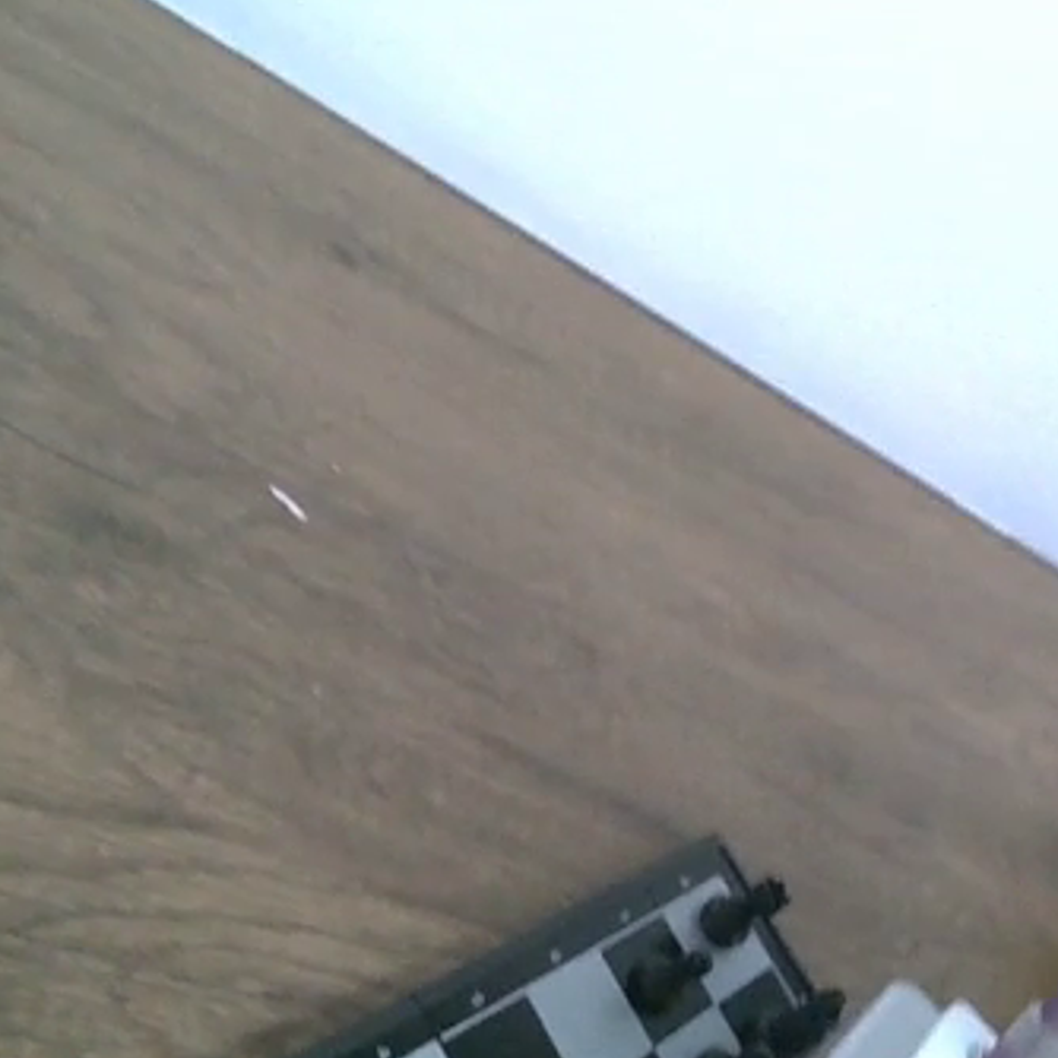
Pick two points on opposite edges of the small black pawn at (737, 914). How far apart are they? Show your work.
Actual size ≈ 2.9 cm
Endpoints: (705, 930), (785, 891)
Size in pixels = √((785 − 705)² + (930 − 891)²) = 89 px
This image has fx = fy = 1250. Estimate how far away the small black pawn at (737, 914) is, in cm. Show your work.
Depth = focal length × actual size ÷ size in pixels = 1250 × 2.9 ÷ 89 = 40.7 cm
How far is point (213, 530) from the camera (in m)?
0.387
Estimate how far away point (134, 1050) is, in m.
0.288
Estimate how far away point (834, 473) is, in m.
0.651
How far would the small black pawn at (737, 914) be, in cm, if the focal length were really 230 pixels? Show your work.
Depth = focal length × actual size ÷ size in pixels = 230 × 2.9 ÷ 89 = 7.5 cm
